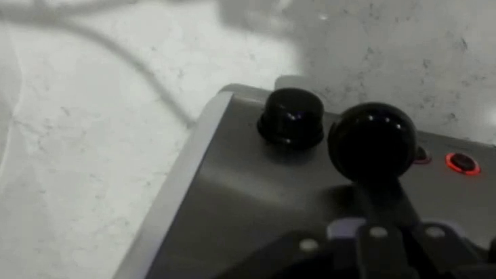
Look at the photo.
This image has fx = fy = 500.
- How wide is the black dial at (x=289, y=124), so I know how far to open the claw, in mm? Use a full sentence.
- To grasp the black dial at (x=289, y=124), the gripper must open about 26 millimeters.
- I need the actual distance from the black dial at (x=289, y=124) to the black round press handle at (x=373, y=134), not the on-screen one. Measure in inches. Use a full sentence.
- The distance from the black dial at (x=289, y=124) to the black round press handle at (x=373, y=134) is 1.7 inches.
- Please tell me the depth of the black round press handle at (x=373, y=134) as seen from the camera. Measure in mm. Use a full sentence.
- In camera coordinates, the black round press handle at (x=373, y=134) has a depth of 178 millimeters.
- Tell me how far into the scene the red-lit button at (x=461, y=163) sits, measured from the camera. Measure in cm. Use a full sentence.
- The red-lit button at (x=461, y=163) appears at a camera distance of 21.9 centimeters.
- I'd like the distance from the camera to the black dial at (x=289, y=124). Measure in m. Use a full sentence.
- Looking through the camera, the black dial at (x=289, y=124) is about 0.208 meters away.
